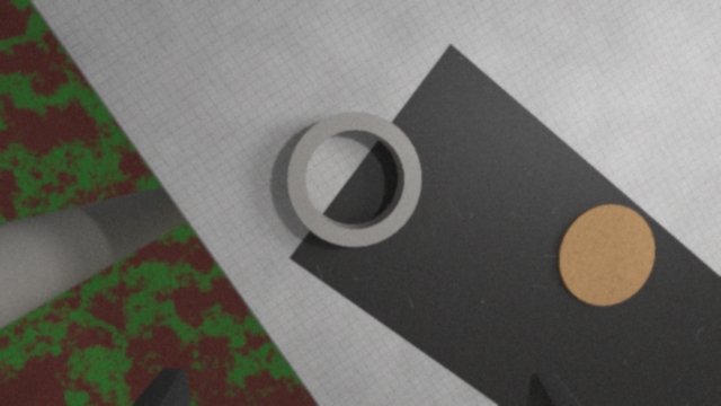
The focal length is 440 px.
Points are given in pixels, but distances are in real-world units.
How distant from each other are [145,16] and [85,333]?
112.6 centimetres

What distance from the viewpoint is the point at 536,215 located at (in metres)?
0.385

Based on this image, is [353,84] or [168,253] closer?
[353,84]

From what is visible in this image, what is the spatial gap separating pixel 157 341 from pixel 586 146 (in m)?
1.181

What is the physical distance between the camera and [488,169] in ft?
1.230

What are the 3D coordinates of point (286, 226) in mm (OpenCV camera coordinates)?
(-60, 19, 360)

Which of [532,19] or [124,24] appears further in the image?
[532,19]

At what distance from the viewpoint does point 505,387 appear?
39.9cm

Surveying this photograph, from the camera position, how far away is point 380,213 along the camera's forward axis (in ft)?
1.207

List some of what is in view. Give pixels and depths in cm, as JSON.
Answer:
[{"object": "coaster", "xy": [605, 254], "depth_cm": 39.2}]

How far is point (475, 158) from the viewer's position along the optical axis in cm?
37.2

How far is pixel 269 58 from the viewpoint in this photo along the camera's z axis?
0.344 meters

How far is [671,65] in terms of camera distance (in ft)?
1.262

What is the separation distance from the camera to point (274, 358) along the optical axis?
4.077 ft

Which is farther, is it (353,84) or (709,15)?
(709,15)

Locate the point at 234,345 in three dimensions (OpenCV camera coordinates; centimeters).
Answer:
(-34.7, 39.3, 122.5)

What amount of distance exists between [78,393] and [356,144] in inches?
49.20

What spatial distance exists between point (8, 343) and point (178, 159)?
1.188 meters
